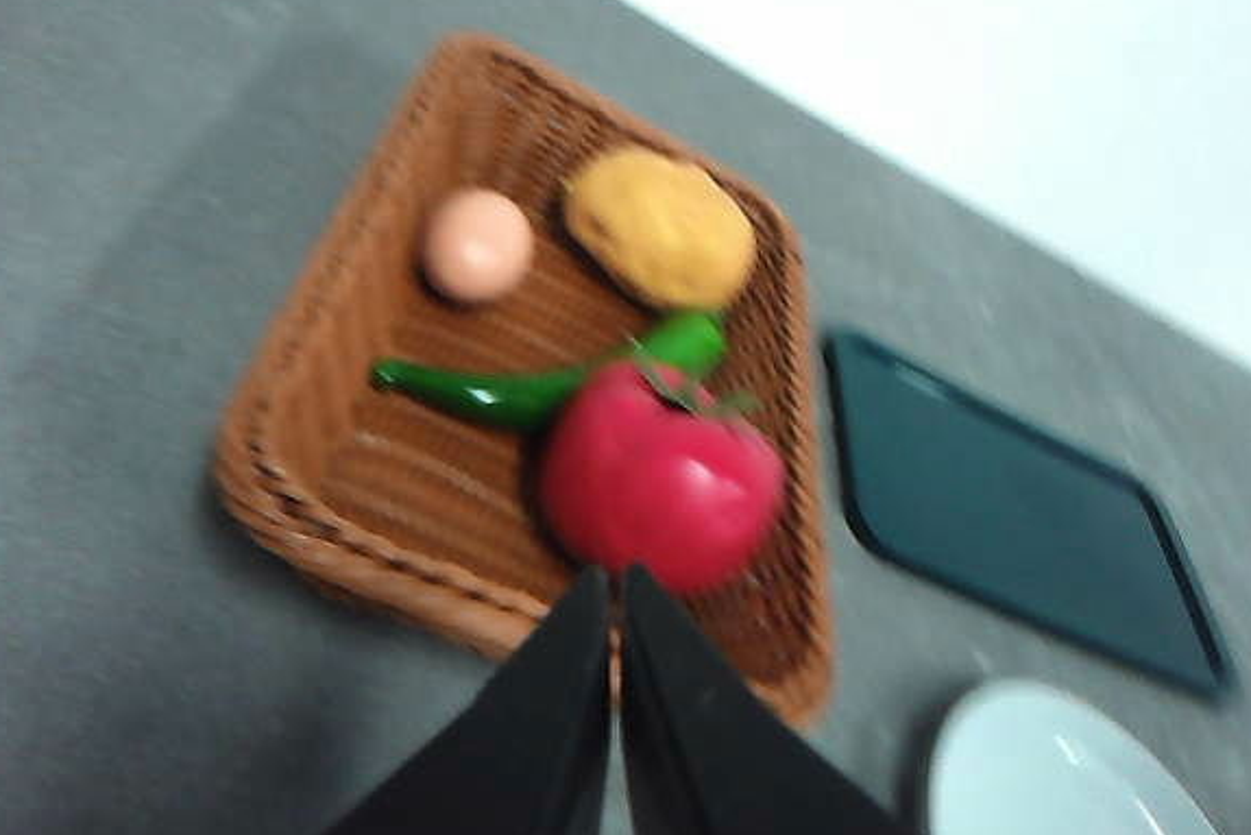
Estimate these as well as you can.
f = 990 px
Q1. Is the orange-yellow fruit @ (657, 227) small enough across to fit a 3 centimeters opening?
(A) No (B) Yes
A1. A

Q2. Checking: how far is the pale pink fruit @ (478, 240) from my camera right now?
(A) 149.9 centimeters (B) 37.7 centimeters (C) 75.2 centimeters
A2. B

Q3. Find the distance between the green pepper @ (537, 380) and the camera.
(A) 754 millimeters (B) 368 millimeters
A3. B

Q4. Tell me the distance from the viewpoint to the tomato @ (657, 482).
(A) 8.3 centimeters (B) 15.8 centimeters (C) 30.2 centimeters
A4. C

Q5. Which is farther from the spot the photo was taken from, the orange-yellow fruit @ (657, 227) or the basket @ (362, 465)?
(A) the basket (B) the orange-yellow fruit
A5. B

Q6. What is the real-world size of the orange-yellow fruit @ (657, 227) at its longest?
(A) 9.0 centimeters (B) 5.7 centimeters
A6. A

